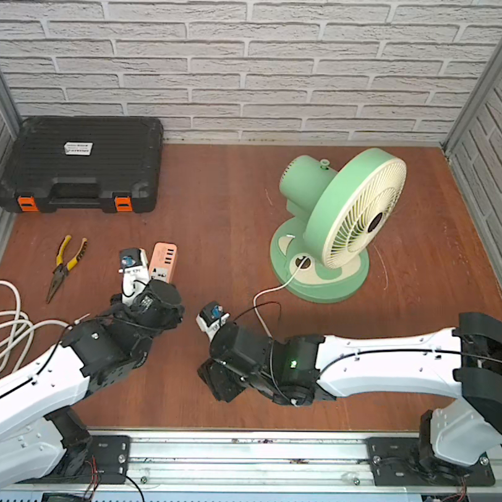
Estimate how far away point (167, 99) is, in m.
1.16
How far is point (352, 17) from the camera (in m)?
0.98
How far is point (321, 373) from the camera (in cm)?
56.7
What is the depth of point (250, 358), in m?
0.61
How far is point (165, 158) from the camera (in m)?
1.20
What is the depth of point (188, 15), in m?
0.98
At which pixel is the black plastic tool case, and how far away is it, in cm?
(109, 162), 110.3 cm
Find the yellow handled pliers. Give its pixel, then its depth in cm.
(61, 269), 97.7 cm
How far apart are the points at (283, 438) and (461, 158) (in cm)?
88.3
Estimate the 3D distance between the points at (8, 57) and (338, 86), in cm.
80.2
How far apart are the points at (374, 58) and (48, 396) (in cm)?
96.7
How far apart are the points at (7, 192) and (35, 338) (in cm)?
34.0
